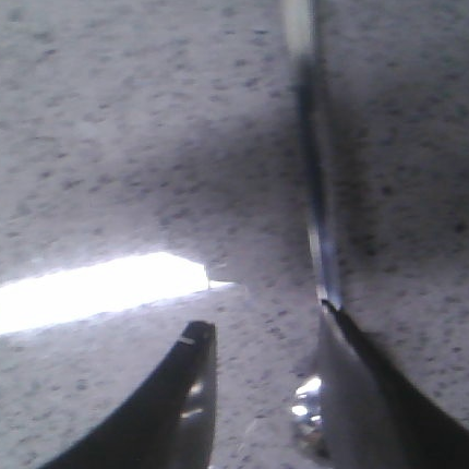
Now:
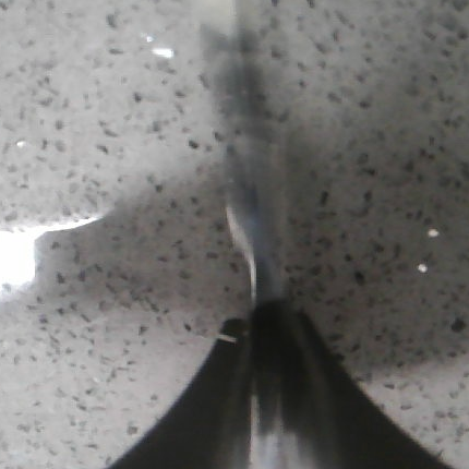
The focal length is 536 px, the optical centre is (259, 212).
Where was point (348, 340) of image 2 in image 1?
[378, 240]
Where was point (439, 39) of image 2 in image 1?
[442, 20]
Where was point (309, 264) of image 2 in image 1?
[350, 181]
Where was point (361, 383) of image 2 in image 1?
[387, 273]
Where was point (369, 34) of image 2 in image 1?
[395, 17]
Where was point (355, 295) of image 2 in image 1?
[383, 204]
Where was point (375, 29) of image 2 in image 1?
[399, 14]
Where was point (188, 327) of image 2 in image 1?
[264, 229]
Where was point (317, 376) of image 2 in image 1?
on the gripper
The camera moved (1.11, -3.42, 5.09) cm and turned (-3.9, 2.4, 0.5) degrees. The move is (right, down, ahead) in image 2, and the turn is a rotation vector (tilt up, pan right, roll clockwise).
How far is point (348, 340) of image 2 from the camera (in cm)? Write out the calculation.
Match in image 1: (378, 240)
Lens distortion: small
Without the rotation = (378, 240) rotated by (3.9, -2.4, -0.5) degrees = (355, 202)
Parallax in y = 202 − 340 = -138 px
Pixels from centre = 202 − 212 = -10 px
Depth = (focal length × move down − pixels from centre × move ahead) ÷ parallax = (536 × (-3.42) − (-10) × 5.09) ÷ (-138) = (-1833.12 − (-50.9)) ÷ (-138) = -1782.22 ÷ (-138) = 12.9 cm
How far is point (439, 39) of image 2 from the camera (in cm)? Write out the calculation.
Match in image 1: (442, 20)
Lens distortion: small
Without the rotation = (442, 20) rotated by (3.9, -2.4, -0.5) degrees = (420, -21)
Parallax in y = -21 − 39 = -60 px
Pixels from centre = -21 − 212 = -233 px
Depth = (focal length × move down − pixels from centre × move ahead) ÷ parallax = (536 × (-3.42) − (-233) × 5.09) ÷ (-60) = (-1833.12 − (-1185.97)) ÷ (-60) = -647.15 ÷ (-60) = 10.8 cm
